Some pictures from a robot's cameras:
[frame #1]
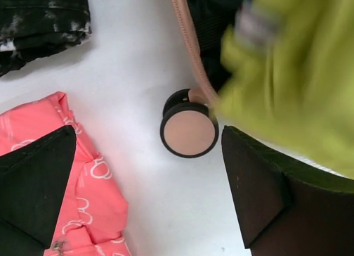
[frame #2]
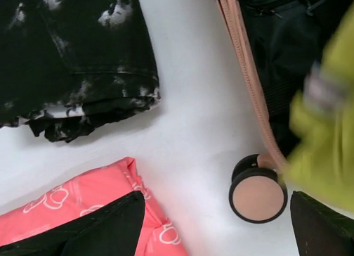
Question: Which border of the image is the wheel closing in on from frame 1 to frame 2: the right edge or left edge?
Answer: right edge

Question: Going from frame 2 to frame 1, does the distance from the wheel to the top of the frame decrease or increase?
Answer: decrease

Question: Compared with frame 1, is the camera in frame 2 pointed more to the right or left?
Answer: left

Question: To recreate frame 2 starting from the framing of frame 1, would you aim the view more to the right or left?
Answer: left

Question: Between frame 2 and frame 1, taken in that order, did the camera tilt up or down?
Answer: down

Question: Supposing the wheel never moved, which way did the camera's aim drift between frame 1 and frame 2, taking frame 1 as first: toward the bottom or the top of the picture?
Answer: the top

